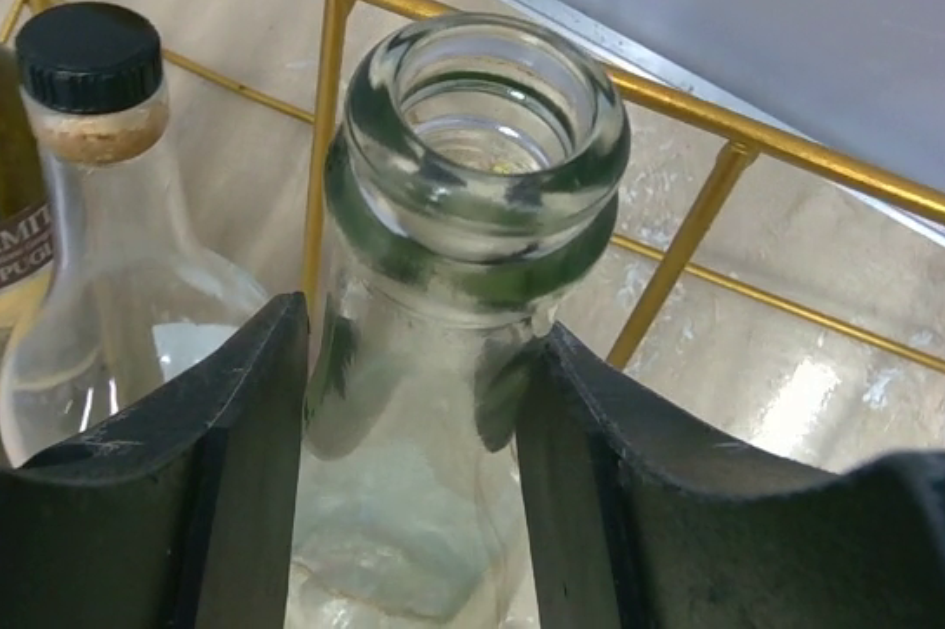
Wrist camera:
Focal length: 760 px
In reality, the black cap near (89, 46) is 27 millimeters wide.
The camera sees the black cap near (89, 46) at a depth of 151 millimeters.
